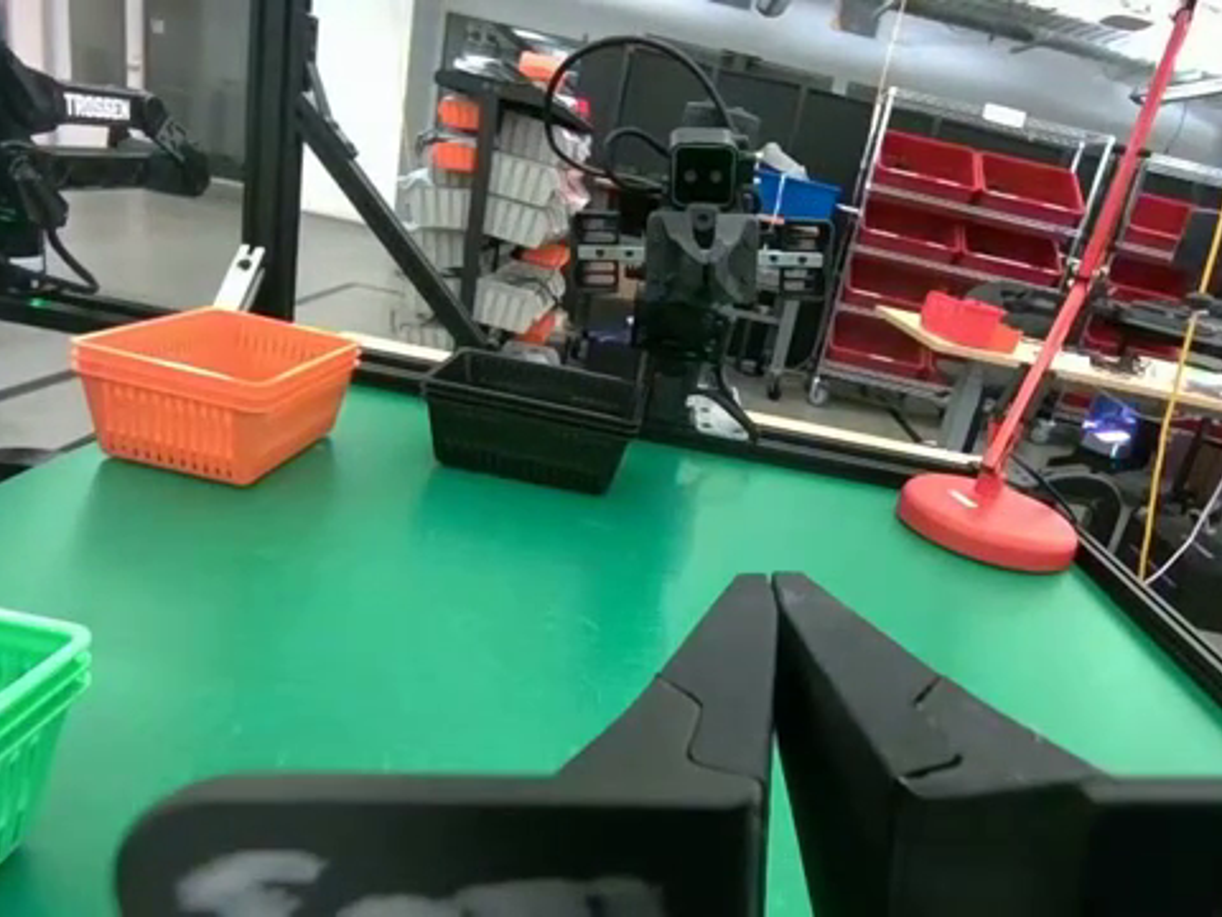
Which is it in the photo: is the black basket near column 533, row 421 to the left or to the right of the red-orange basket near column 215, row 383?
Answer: right
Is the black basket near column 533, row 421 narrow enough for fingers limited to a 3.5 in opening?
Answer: no
